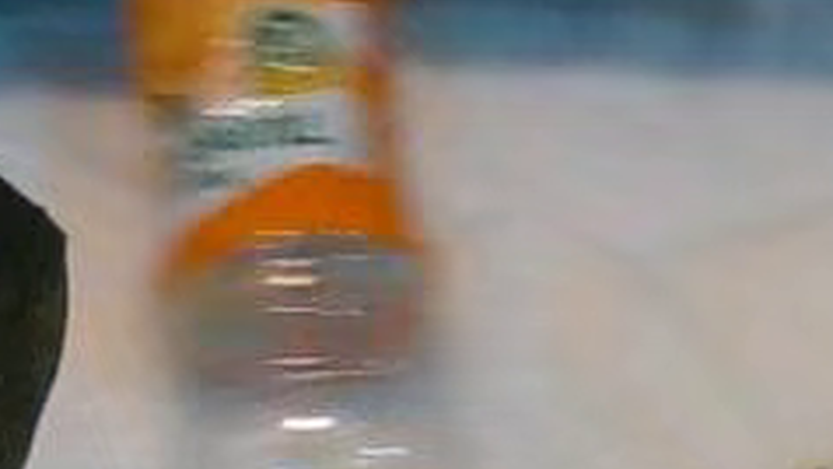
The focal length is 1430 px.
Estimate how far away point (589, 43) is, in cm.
35.7
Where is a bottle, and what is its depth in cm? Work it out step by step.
Pixel: (295, 281)
Edges: (183, 369), (429, 336)
Size in the image = √((429 - 183)² + (369 - 336)²) = 248 px
Physical size ≈ 4.6 cm
Distance = focal length × physical size / size in the image = 1430 × 4.6 / 248 = 26.5 cm
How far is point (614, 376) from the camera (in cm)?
28.8
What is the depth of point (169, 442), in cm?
27.9
